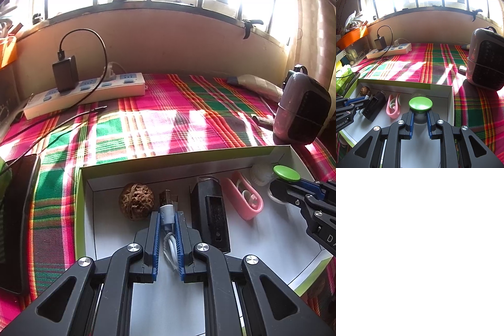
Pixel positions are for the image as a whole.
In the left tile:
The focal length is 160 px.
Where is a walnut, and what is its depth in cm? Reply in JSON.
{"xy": [136, 201], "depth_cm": 11.3}
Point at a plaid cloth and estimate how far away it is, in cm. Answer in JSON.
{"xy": [167, 123], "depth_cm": 21.3}
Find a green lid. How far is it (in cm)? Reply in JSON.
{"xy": [287, 173], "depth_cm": 13.1}
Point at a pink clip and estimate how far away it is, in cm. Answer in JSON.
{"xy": [243, 196], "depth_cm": 13.0}
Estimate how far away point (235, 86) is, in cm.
36.7
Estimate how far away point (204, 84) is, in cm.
34.3
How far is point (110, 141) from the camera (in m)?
0.184
